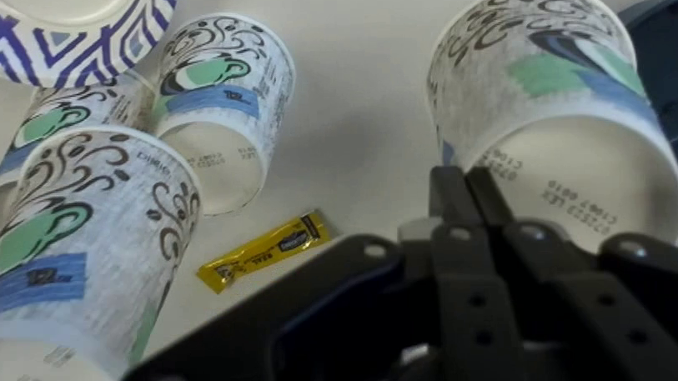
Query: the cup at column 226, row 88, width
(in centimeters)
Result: roughly 6.5 centimeters
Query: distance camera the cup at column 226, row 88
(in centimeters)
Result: roughly 31.9 centimeters
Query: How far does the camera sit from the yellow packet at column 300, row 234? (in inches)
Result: roughly 18.6 inches
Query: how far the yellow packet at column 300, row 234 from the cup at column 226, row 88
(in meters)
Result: roughly 0.187 meters
